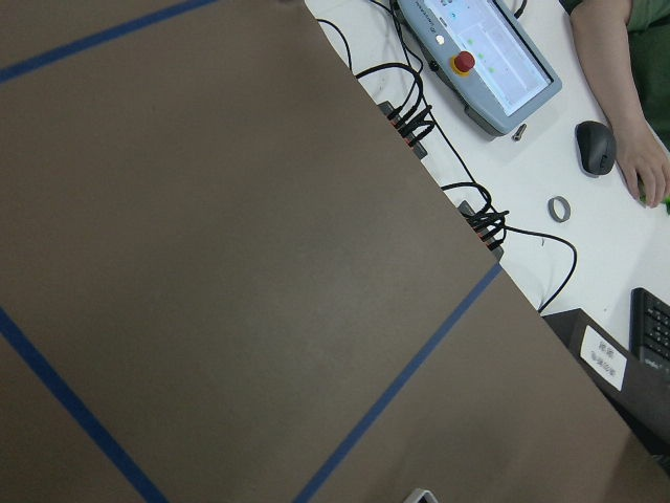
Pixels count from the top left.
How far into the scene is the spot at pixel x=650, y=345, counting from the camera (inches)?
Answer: The camera is 29.9 inches from the spot at pixel x=650, y=345.
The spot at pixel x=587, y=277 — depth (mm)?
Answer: About 769 millimeters.
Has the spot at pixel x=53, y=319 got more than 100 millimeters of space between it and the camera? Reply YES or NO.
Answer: YES
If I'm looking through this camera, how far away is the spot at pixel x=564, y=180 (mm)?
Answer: Roughly 818 millimeters from the viewpoint.
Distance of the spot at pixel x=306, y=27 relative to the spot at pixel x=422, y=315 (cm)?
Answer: 32.8 centimeters or so.
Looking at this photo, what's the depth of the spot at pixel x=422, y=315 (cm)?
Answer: Looks like 47.8 centimeters.
